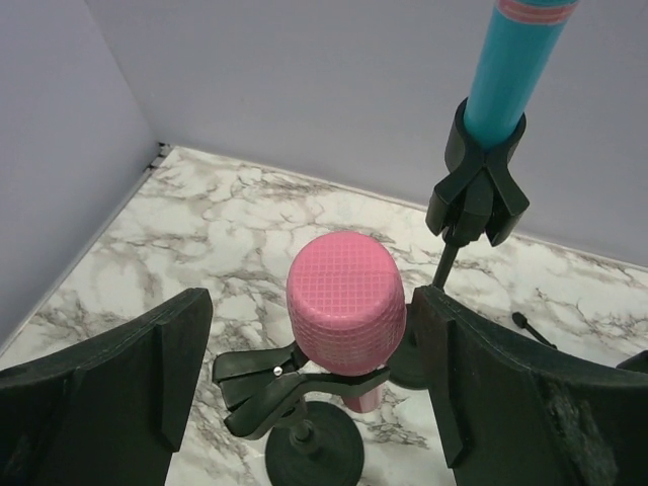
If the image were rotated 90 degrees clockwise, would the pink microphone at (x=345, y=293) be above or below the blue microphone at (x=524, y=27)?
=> above
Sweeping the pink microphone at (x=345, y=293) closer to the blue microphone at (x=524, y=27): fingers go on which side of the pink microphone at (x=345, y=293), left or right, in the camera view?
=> left
